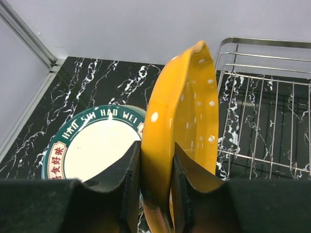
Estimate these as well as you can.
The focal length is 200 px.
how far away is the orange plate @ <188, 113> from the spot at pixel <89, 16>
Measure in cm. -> 40.4 cm
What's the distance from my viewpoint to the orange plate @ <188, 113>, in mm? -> 204 mm
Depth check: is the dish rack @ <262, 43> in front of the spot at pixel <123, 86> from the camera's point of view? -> yes
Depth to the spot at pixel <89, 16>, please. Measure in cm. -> 47.3 cm
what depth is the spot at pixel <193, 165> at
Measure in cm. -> 9.5 cm
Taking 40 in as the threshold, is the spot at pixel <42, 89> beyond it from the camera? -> no
